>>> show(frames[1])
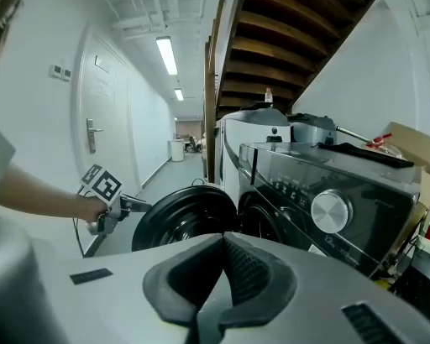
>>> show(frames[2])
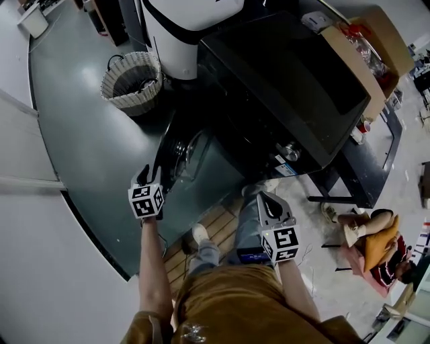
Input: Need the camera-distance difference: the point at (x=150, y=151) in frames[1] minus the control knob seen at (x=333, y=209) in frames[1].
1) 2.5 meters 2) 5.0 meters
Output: 1)
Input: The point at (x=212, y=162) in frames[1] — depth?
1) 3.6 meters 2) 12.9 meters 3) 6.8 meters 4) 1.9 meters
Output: 4)
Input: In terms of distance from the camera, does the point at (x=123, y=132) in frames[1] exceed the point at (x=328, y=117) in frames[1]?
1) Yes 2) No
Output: 1)
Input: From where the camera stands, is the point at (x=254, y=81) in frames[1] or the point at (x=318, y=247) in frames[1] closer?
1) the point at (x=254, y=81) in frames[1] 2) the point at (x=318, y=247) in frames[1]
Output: 2)
